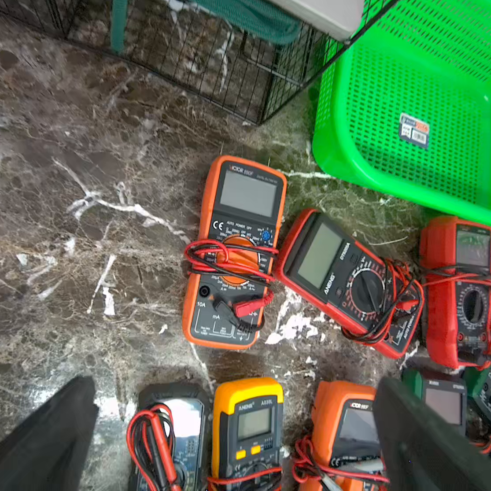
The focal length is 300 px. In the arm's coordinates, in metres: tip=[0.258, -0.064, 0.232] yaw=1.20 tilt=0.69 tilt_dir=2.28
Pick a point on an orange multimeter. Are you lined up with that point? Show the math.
Orange multimeter: at (233, 256)
Going straight down, the gripper lands at: (157, 308)
Gap right in the image ≈ 0.061 m
Gap up in the image ≈ 0.047 m
Image right, in the arm's axes = (cos(yaw), sin(yaw)) = (cos(1.20), sin(1.20)) = (0.362, 0.932)
Image up, in the arm's axes = (-sin(yaw), cos(yaw)) = (-0.932, 0.362)
Move = gap right × image right + gap up × image up = 0.061 × (0.362, 0.932) + 0.047 × (-0.932, 0.362) = (-0.022, 0.074) m
Goal = tip + move = (0.258, -0.064) + (-0.022, 0.074) = (0.236, 0.010) m
Length of the move = √((-0.022)² + 0.074²) = 0.077 m
Lined up (within 0.02 m)? 0.077 ≥ 0.02, so no
